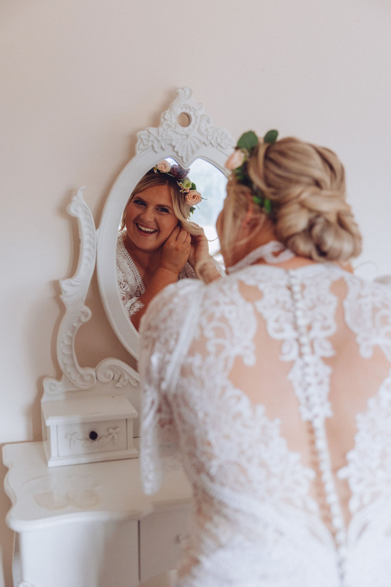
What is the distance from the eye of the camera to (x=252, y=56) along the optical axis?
5.96 feet

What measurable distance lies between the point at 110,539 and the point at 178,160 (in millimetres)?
1195

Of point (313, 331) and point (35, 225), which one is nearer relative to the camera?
point (313, 331)

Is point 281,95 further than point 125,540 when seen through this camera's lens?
Yes

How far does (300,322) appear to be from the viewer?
89 cm

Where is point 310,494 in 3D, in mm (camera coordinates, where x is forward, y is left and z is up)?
(865, -204, -356)

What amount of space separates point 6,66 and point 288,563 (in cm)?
159

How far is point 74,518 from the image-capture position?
4.00 ft

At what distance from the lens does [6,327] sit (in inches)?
64.3

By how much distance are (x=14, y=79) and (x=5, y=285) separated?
2.19 feet

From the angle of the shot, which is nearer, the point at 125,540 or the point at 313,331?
the point at 313,331

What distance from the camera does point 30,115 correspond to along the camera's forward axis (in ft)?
5.23

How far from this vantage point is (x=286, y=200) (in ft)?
3.15

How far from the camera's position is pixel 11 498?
4.29 ft

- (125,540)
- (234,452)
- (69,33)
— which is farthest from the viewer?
(69,33)

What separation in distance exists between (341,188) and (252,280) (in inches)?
12.0

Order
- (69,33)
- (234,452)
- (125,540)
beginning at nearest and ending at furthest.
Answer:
(234,452), (125,540), (69,33)

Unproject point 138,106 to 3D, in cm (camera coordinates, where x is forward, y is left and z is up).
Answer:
(169, 20, 65)

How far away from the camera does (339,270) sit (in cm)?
97

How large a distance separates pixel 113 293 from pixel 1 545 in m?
0.94

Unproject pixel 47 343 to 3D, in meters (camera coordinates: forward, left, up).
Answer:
(1.68, 0.51, -0.17)

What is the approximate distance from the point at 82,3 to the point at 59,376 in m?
1.25

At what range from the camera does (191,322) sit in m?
0.90
